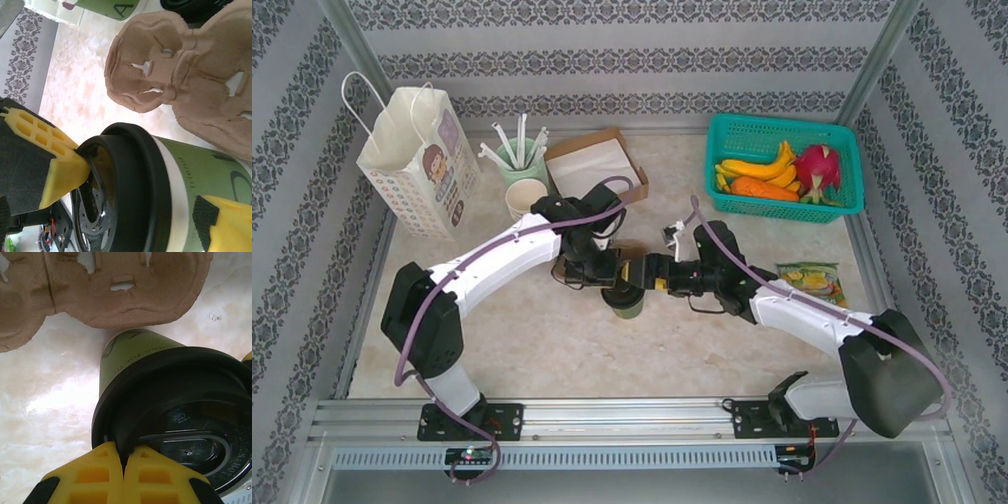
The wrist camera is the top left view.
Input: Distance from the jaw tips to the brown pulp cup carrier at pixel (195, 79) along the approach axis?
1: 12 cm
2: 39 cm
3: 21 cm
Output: 1
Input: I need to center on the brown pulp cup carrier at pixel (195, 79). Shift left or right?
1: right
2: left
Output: 1
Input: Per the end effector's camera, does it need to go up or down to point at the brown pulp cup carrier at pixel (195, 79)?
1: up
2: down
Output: 1
